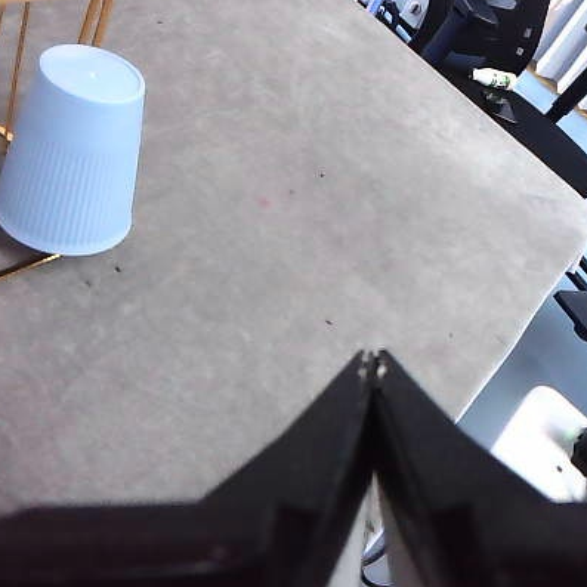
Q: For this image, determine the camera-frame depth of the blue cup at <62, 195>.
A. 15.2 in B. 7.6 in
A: A. 15.2 in
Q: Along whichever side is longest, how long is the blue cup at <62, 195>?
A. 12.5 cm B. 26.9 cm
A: A. 12.5 cm
